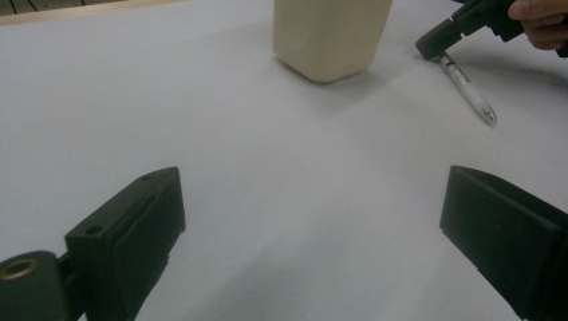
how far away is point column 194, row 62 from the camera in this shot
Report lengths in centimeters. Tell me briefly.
In this image, the depth of point column 194, row 62 is roughly 27 cm.
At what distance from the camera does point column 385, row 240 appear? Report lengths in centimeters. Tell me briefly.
In camera coordinates, point column 385, row 240 has a depth of 15 cm.
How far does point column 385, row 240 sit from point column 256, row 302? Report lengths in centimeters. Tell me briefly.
Straight-line distance, point column 256, row 302 to point column 385, row 240: 7 cm.
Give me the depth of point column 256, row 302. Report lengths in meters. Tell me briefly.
From where the picture was taken, point column 256, row 302 is about 0.13 m away.
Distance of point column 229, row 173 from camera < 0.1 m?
No
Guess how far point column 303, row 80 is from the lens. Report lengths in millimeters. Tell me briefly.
The z-distance from the camera to point column 303, row 80 is 265 mm.
